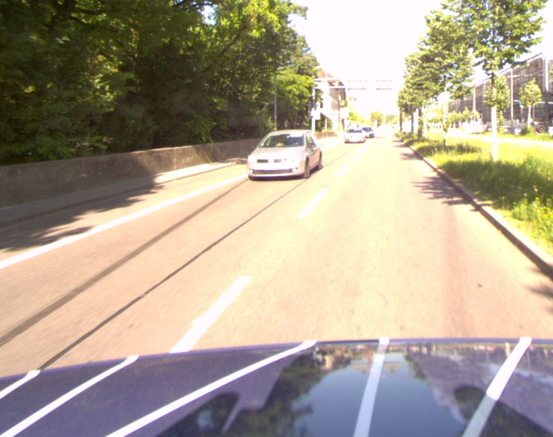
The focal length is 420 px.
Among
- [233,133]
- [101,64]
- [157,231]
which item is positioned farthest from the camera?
[233,133]

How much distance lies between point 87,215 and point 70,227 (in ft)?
3.43

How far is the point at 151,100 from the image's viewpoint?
17.8 metres

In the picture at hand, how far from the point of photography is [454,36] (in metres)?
10.4

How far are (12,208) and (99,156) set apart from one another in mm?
4232

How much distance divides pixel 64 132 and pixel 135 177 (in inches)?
87.6

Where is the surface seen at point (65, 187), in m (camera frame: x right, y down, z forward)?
(-4.67, -0.86, 11.38)

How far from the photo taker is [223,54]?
20769 mm

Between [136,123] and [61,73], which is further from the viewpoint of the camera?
[136,123]

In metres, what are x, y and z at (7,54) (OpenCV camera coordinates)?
(-5.17, -3.34, 9.46)

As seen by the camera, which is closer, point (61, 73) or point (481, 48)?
point (481, 48)

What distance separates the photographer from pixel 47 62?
1072cm

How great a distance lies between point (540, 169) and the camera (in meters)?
9.42

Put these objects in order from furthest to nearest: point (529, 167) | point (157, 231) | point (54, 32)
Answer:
point (54, 32), point (529, 167), point (157, 231)

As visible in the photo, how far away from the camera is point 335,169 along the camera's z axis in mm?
15886

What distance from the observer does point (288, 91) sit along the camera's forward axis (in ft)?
124

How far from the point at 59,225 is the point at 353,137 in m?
30.4

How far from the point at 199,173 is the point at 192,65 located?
25.2 ft

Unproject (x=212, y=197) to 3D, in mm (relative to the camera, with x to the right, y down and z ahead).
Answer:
(-1413, -563, 11031)

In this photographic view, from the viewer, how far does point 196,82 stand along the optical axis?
18.0m

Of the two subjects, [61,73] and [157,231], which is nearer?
[157,231]

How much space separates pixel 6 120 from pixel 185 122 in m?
8.56

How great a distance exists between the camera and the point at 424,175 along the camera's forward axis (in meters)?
12.3
